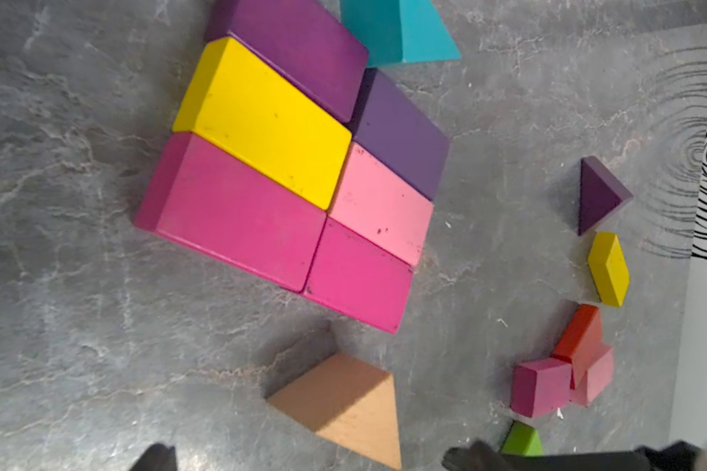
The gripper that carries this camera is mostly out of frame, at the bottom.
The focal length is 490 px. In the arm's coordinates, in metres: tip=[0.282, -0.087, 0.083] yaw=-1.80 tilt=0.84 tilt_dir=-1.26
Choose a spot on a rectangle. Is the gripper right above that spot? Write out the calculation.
Rectangle: at (264, 121)
Where the gripper would land: (143, 348)
Offset right in the image: about 0.034 m
Offset up in the image: about 0.064 m
Image right, in the arm's axes = (cos(yaw), sin(yaw)) = (cos(-1.80), sin(-1.80)) = (-0.227, -0.974)
Image up, in the arm's axes = (-sin(yaw), cos(yaw)) = (0.974, -0.227)
Move = offset right * image right + offset up * image up = 0.034 * (-0.227, -0.974) + 0.064 * (0.974, -0.227) = (0.055, -0.048) m
Target = tip + move = (0.282, -0.087) + (0.055, -0.048) = (0.337, -0.135) m
Distance to move = sqrt(0.055^2 + (-0.048)^2) = 0.073 m
Lined up (within 0.02 m)? 0.073 >= 0.02, so no
